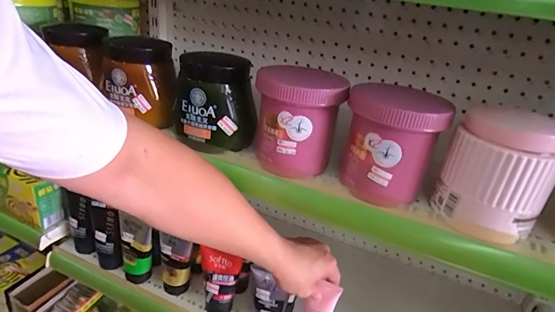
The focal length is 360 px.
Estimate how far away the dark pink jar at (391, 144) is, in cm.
41.3
